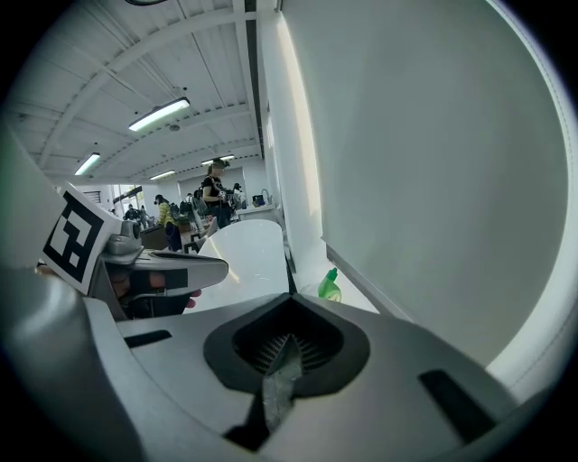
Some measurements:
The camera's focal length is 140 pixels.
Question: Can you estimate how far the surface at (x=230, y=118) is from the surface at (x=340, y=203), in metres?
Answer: 3.248 metres.

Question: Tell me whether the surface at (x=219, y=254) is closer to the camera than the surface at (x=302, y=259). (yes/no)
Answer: No.

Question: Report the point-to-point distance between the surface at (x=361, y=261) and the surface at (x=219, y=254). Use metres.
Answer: 1.158 metres.

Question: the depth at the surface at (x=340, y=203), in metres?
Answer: 0.489 metres.

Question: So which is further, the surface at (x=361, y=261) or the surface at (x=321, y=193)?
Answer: The surface at (x=321, y=193).

